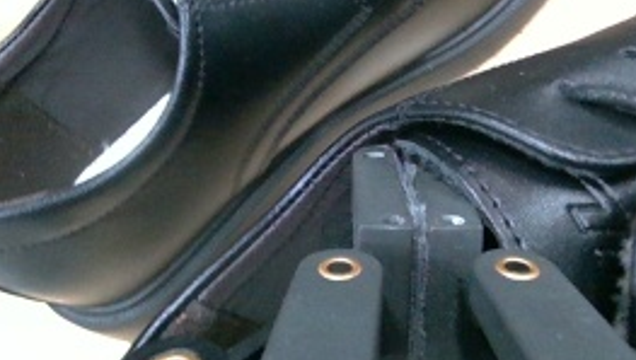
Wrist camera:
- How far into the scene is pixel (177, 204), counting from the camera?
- Approximately 14.9 centimetres.
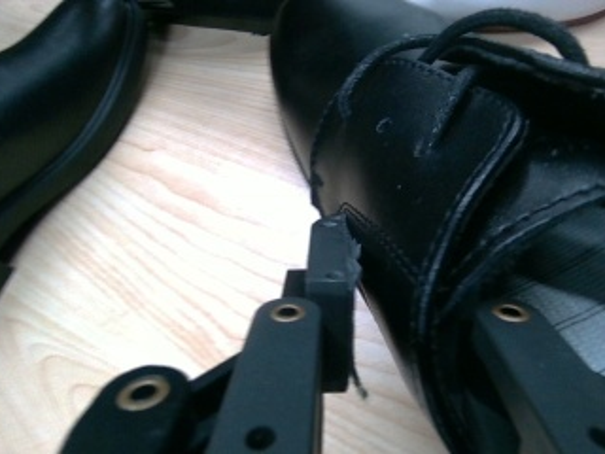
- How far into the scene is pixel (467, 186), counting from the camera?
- Approximately 6.9 centimetres.
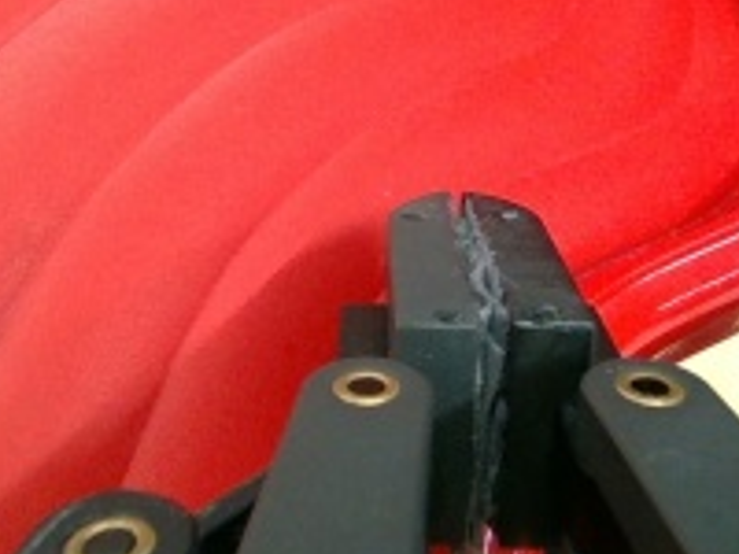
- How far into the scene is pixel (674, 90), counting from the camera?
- Approximately 16.0 centimetres.
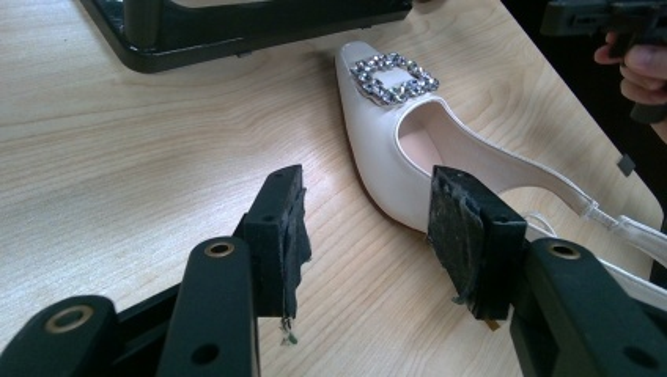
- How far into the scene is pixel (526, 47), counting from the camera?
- Approximately 46.1 centimetres.
